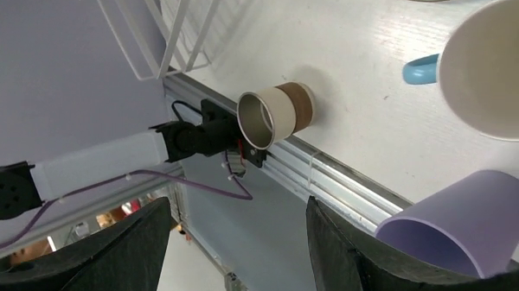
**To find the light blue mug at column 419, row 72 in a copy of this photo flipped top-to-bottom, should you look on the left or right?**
right

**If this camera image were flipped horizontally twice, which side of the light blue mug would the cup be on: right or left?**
left

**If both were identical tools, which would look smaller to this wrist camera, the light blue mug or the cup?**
the cup

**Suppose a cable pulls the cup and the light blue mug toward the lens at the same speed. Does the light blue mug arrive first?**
yes

